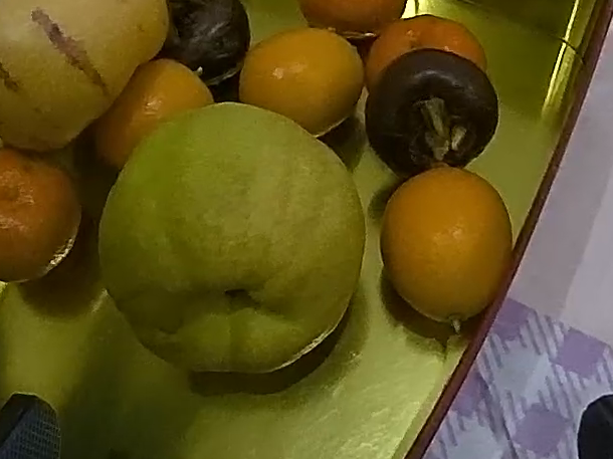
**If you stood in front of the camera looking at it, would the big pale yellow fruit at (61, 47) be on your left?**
No

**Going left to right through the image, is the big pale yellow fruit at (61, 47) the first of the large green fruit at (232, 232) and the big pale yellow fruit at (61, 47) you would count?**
Yes

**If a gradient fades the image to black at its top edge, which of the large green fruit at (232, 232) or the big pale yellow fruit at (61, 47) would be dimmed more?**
The big pale yellow fruit

